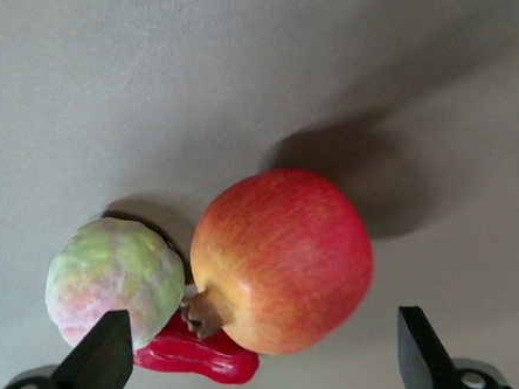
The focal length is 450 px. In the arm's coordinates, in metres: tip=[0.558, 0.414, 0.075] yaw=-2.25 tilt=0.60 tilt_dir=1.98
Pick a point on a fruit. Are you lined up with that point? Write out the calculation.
Fruit: at (283, 259)
Where the gripper would land if lowered vertically: (270, 302)
Error right in the image ≈ 0.002 m
Error up in the image ≈ 0.010 m
Image right, in the arm's axes = (cos(yaw), sin(yaw)) = (cos(-2.25), sin(-2.25)) = (-0.628, -0.778)
Image up, in the arm's axes = (-sin(yaw), cos(yaw)) = (0.778, -0.628)
Move = error right × image right + error up × image up = 0.002 × (-0.628, -0.778) + 0.010 × (0.778, -0.628) = (0.007, -0.008) m
New position = tip + move = (0.558, 0.414) + (0.007, -0.008) = (0.565, 0.406) m
Distance to move = √(0.007² + (-0.008)²) = 0.011 m
Lined up (within 0.02 m)? 0.011 < 0.02, so yes
